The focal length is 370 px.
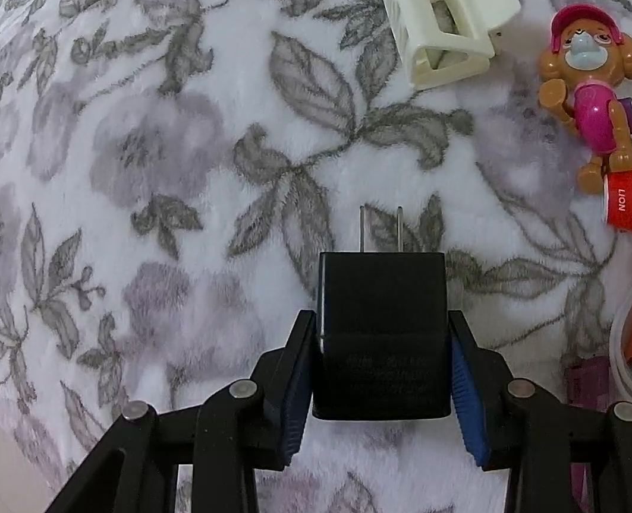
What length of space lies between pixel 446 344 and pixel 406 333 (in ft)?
0.04

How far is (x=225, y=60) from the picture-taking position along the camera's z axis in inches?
5.58

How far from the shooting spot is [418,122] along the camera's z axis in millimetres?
129

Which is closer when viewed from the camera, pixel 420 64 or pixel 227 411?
pixel 227 411

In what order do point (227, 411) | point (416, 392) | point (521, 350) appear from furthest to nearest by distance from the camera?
1. point (521, 350)
2. point (416, 392)
3. point (227, 411)

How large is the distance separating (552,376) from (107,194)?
20.4 cm

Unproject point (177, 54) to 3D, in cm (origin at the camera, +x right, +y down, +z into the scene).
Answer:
(-7.0, -9.2, 14.6)

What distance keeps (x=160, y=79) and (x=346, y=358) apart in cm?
14.5

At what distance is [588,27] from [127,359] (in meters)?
0.23

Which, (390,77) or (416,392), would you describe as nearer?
(416,392)

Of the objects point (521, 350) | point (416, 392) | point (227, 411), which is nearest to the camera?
point (227, 411)

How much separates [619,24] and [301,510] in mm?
287

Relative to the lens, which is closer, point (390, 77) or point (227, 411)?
point (227, 411)

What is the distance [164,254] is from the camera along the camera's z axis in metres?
0.14

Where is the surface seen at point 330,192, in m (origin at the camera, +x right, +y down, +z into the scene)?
(0.005, -0.023, 0.132)

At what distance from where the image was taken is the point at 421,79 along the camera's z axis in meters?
0.12

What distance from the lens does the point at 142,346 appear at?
0.14 m

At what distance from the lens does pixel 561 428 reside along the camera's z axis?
0.06 meters

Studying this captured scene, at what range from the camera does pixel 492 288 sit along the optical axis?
0.12 m

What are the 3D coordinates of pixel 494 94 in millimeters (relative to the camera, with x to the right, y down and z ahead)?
(71, -66, 125)

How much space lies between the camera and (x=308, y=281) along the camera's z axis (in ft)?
0.43

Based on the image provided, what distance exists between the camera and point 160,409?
0.14 meters

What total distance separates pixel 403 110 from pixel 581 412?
0.12 metres
